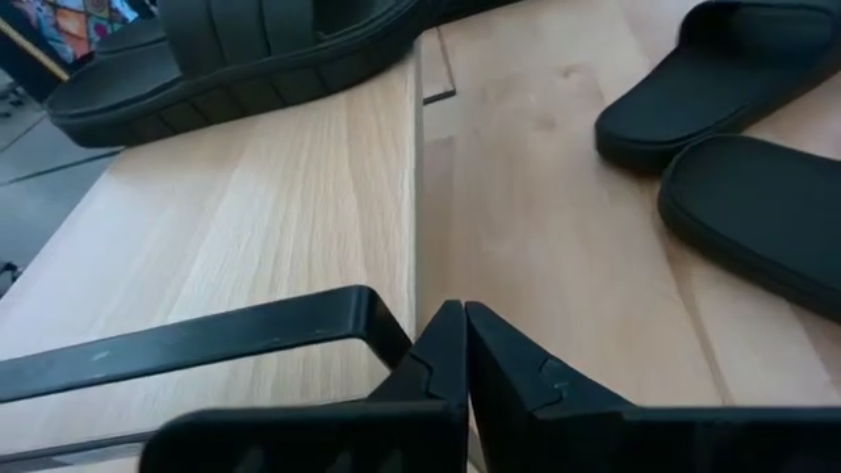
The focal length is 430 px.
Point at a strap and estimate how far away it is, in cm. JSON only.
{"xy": [226, 33], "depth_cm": 21.1}
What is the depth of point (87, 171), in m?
3.07
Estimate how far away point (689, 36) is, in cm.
35.2
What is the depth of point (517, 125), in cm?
40.1
